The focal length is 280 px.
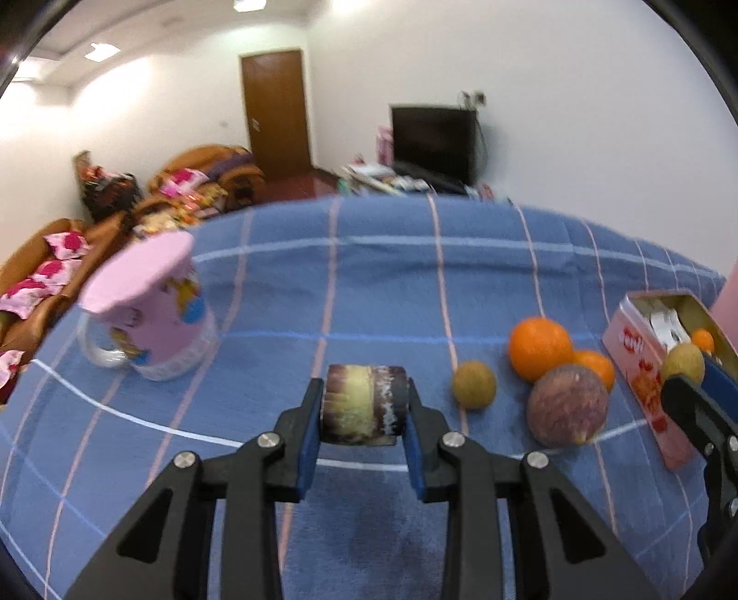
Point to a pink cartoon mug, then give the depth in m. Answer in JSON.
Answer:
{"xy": [152, 323], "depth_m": 0.149}

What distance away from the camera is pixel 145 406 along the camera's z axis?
0.512 ft

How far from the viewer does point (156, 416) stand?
0.151 m

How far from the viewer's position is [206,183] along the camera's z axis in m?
2.563

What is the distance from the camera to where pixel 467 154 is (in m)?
1.234

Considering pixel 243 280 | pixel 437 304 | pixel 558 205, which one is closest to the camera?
pixel 437 304

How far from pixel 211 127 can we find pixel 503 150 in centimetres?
361.7

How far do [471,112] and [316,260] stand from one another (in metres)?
1.408

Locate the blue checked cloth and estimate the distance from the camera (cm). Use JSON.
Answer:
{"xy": [382, 286], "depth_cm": 23.3}

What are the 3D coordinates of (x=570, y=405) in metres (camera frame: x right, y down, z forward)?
(0.108, 0.046, 0.111)

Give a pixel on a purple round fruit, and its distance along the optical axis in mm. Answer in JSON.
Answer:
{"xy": [567, 404], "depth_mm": 112}

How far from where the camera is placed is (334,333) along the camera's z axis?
207 mm

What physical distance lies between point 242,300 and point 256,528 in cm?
22.4

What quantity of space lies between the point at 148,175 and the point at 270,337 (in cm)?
421.1

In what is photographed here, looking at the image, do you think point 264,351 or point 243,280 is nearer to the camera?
point 264,351

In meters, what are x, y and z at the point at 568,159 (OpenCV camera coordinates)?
(0.906, -0.684, 0.840)

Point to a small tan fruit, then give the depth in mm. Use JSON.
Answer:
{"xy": [473, 392], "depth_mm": 150}

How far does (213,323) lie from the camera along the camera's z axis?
0.205 metres

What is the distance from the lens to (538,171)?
1014 mm

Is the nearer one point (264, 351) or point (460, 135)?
point (264, 351)

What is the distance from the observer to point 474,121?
3.600 ft
